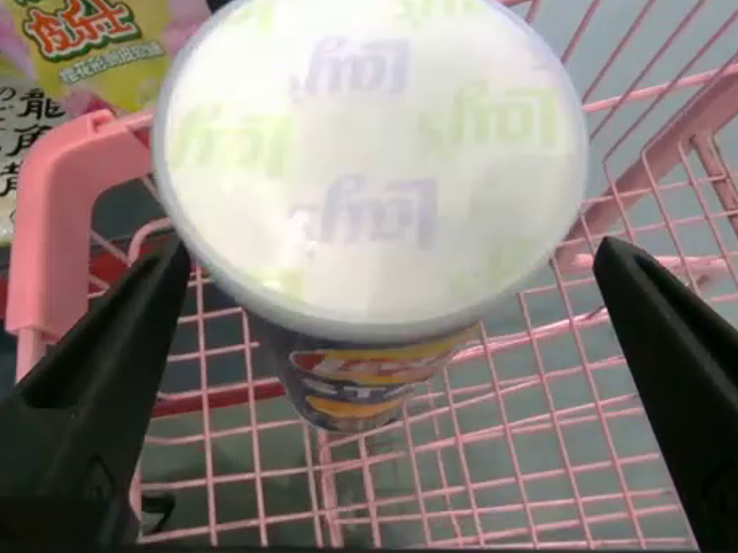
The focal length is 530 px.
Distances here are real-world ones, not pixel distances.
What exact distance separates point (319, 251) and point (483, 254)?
23 mm

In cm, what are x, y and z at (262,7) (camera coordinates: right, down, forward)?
(-1.8, -4.5, 8.7)

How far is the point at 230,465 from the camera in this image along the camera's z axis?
80.7 cm

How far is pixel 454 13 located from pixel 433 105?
1.9cm

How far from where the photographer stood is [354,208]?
0.076 m

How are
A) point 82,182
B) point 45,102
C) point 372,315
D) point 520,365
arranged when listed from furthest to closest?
point 520,365, point 45,102, point 82,182, point 372,315

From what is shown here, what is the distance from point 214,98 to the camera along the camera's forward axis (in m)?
0.081

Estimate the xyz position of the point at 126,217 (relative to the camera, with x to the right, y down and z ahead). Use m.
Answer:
(-0.192, -0.046, 0.410)

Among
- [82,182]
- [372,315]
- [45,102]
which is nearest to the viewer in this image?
[372,315]

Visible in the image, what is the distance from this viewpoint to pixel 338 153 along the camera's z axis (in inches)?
3.08

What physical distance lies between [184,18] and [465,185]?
296mm

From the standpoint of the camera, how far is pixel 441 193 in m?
0.076

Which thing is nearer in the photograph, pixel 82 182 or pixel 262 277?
pixel 262 277

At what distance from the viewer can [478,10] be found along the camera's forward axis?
0.088 m

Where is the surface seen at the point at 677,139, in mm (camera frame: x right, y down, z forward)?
(197, -88, 349)

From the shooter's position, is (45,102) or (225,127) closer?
(225,127)

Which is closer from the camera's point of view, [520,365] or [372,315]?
[372,315]

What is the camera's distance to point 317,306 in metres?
0.072

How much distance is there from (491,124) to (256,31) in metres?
0.041

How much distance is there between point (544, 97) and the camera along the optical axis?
82 mm

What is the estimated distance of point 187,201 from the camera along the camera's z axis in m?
0.076

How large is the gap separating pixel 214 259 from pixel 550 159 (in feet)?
0.166

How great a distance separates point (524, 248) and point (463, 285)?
1.0 cm
